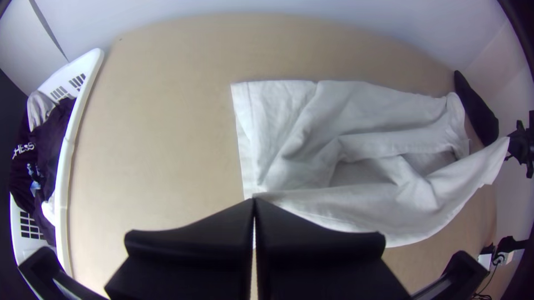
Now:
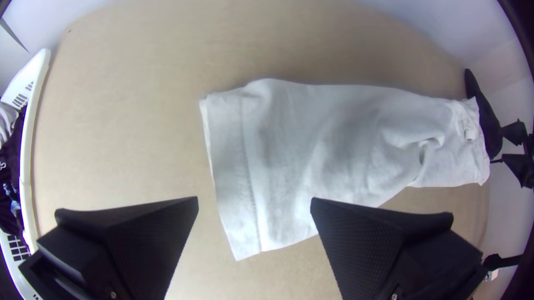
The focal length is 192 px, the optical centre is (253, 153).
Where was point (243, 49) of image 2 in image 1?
[259, 58]
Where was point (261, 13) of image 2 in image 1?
[270, 36]
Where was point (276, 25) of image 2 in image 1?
[280, 43]
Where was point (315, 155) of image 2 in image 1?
[305, 110]
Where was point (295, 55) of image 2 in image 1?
[293, 61]
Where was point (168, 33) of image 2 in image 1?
[207, 47]
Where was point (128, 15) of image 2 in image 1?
[174, 33]
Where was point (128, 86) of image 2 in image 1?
[179, 76]
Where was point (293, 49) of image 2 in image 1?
[292, 58]
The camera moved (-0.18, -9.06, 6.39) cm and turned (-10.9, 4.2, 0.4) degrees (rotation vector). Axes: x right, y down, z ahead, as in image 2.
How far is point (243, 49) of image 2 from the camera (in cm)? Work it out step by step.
In image 1: (259, 58)
Lens distortion: too large to triangulate
Depth ≈ 17.7 cm
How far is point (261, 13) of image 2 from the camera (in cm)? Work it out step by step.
In image 1: (270, 36)
Lens distortion: too large to triangulate
Depth ≈ 18.8 cm
